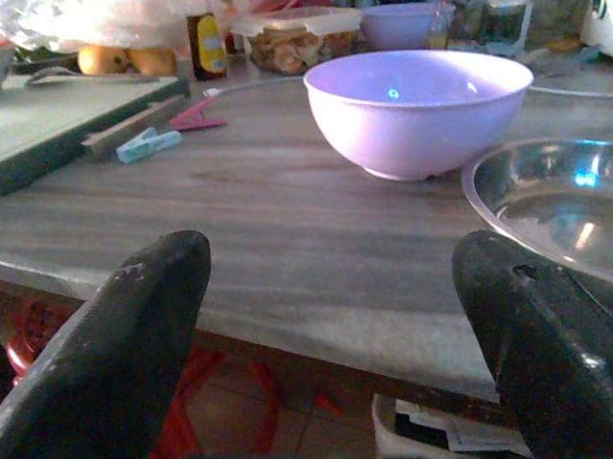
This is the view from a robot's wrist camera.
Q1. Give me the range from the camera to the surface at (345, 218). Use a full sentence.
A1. The estimated depth of the surface at (345, 218) from the camera is 0.223 meters.

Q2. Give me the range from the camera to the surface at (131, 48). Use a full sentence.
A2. The estimated depth of the surface at (131, 48) from the camera is 0.494 meters.

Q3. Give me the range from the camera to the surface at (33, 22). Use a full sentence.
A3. The estimated depth of the surface at (33, 22) from the camera is 0.495 meters.

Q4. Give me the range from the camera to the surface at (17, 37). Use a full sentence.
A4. The estimated depth of the surface at (17, 37) from the camera is 0.529 meters.

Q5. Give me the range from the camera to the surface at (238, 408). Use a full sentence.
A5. The estimated depth of the surface at (238, 408) from the camera is 0.836 meters.

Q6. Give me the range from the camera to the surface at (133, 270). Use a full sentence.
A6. The estimated depth of the surface at (133, 270) from the camera is 0.073 meters.

